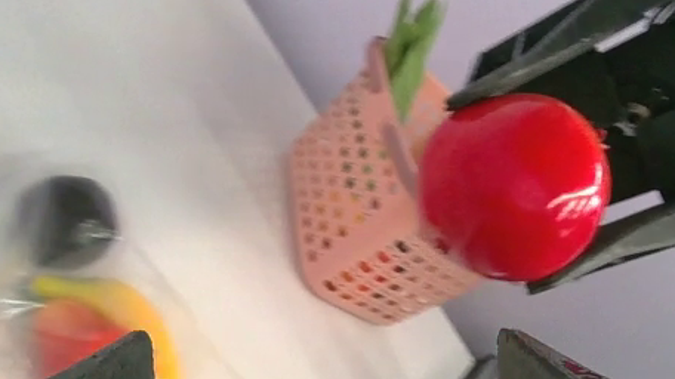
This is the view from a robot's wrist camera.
<question>If the camera moved only as far as the yellow banana @ (113,298) is away, would it still fall short of the red fruit @ (514,179)?</question>
<answer>no</answer>
<question>Would a student be correct in claiming the camera is closer to the yellow banana @ (113,298) than to the red fruit @ (514,179)?</question>
<answer>no</answer>
<question>Suppose wrapping paper unrolled sideways across the frame reached the yellow banana @ (113,298) first and the red fruit @ (514,179) second. Which edge, left or right, did it start at?</question>
<answer>left</answer>
<question>If y increases upward from the bottom of the image, is the y of the yellow banana @ (113,298) minus the y of the red fruit @ (514,179) negative or positive?</question>
<answer>negative</answer>
<question>If this image were mirrored top-to-bottom, would the yellow banana @ (113,298) then be to the right or left of the red fruit @ (514,179)?</question>
<answer>left</answer>
